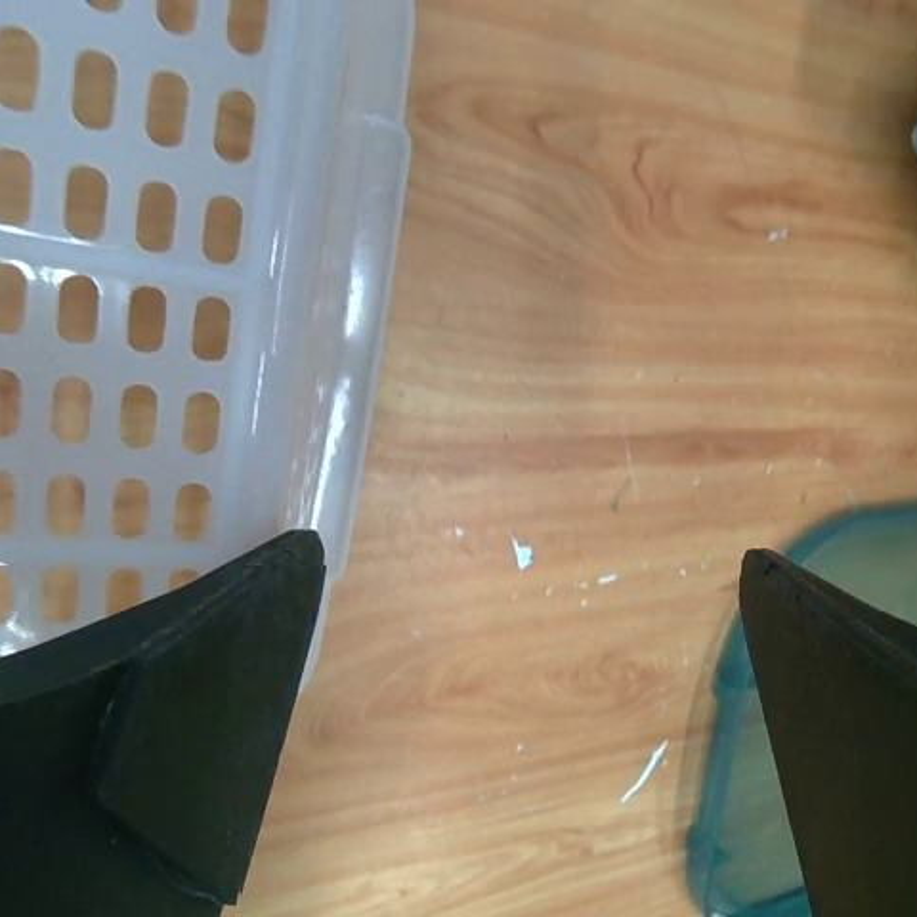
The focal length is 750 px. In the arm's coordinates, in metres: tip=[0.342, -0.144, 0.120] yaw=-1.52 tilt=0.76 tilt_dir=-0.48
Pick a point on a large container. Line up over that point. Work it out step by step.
Large container: at (155, 186)
Where the gripper would land: (385, 447)
Error right in the picture ≈ -0.063 m
Error up in the picture ≈ 0.077 m
Picture right, in the arm's axes = (cos(yaw), sin(yaw)) = (cos(-1.52), sin(-1.52)) = (0.051, -0.999)
Picture up, in the arm's axes = (-sin(yaw), cos(yaw)) = (0.999, 0.051)
Move = error right × picture right + error up × picture up = -0.063 × (0.051, -0.999) + 0.077 × (0.999, 0.051) = (0.074, 0.067) m
Target = tip + move = (0.342, -0.144) + (0.074, 0.067) = (0.416, -0.077) m
Distance to move = √(0.074² + 0.067²) = 0.100 m
Lined up already (within 0.02 m)? 0.100 ≥ 0.02, so no
